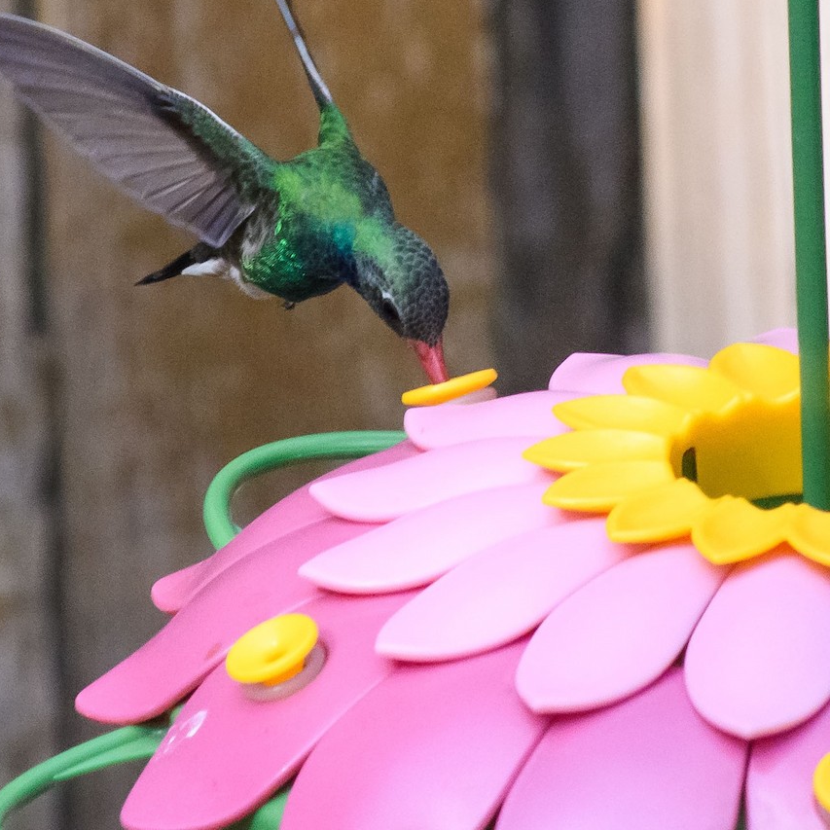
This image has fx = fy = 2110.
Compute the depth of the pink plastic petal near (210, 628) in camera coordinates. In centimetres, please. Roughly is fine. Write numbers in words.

twenty-eight centimetres

